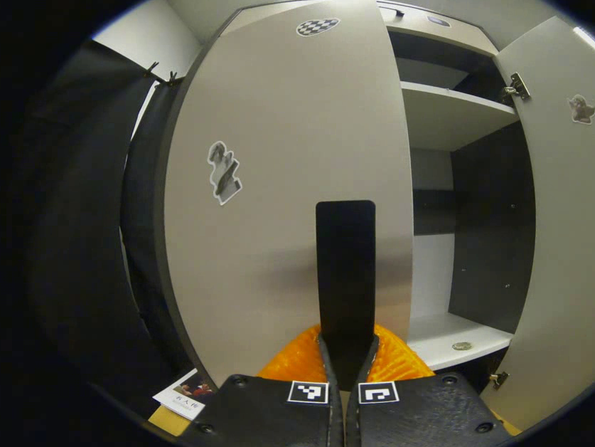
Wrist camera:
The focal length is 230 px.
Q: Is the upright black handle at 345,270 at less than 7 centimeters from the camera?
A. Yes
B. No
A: B
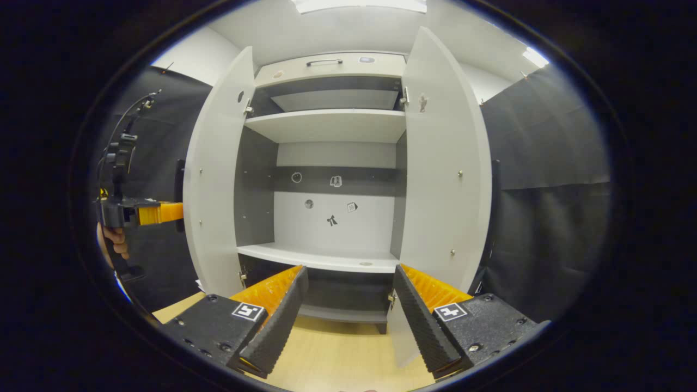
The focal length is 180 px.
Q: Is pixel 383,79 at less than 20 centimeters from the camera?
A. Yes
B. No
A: B
